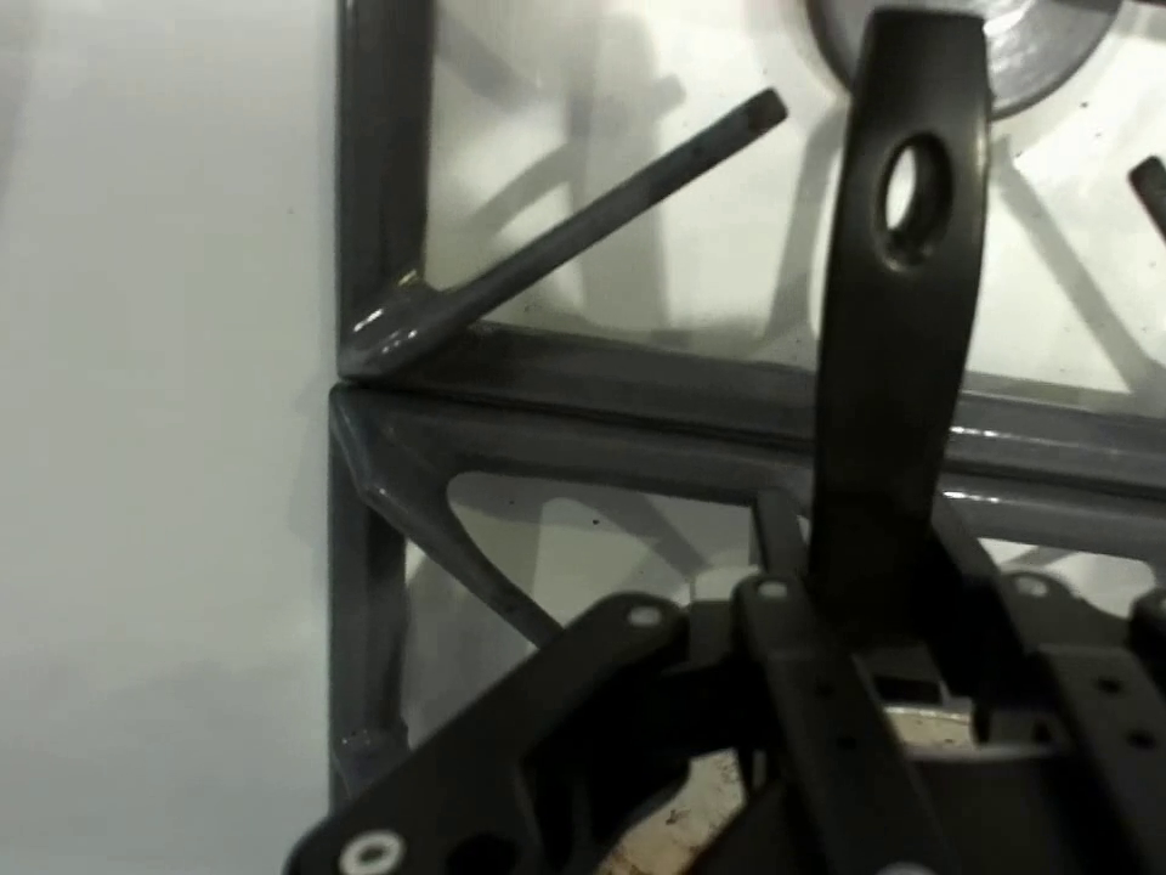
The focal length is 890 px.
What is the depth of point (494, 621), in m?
0.262
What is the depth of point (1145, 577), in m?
0.274
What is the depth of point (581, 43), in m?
0.215
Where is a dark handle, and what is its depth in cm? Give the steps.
Position in the image: (903, 275)
Endpoints: (822, 318), (969, 334)
Size in pixels = sqrt((969 - 822)**2 + (334 - 318)**2) = 148 px
True size ~ 2.1 cm
Depth = focal length * true size / size in pixels = 890 * 2.1 / 148 = 12.6 cm
